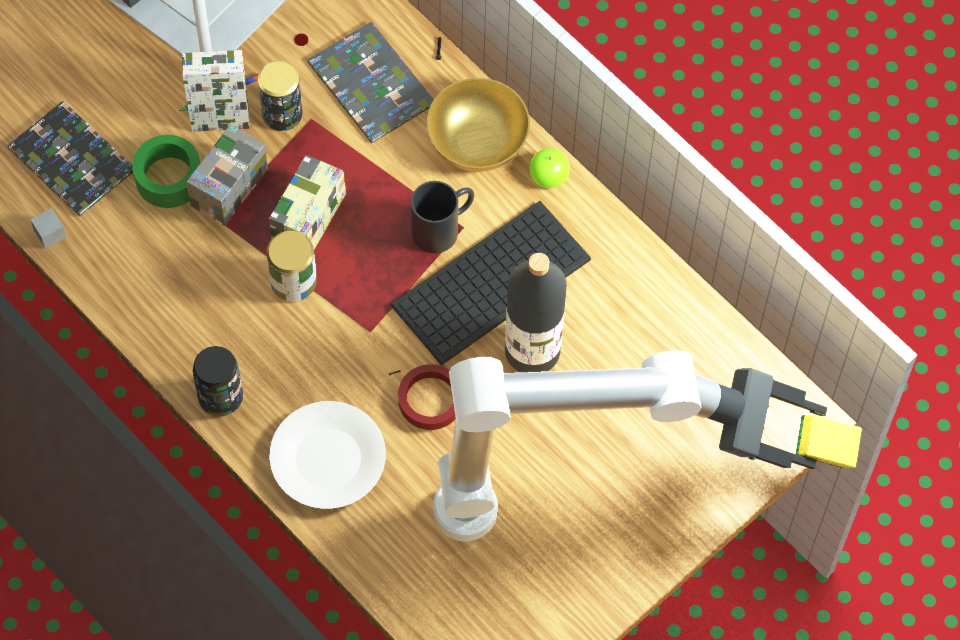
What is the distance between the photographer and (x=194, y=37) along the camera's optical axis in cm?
449.6

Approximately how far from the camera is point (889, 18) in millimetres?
5520

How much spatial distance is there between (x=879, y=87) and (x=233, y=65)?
66.01 inches

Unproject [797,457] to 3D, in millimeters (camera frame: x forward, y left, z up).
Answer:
(4050, -473, -205)

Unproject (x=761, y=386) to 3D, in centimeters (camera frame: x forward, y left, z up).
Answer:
(400.0, -41.4, -9.8)

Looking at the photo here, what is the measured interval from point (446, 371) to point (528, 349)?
0.14 metres

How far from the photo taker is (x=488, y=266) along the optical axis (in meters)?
4.32

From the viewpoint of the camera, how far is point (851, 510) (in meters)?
4.69

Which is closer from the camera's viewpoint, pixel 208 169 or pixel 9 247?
pixel 208 169

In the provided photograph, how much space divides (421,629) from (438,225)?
25.10 inches

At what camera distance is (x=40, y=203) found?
4369mm

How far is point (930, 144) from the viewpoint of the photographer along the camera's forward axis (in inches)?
212.48

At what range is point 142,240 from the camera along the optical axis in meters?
4.34

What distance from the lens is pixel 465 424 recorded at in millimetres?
3736

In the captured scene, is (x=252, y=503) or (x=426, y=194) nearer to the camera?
(x=426, y=194)

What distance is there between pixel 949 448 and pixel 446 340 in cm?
129.2

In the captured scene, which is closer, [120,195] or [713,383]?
[713,383]
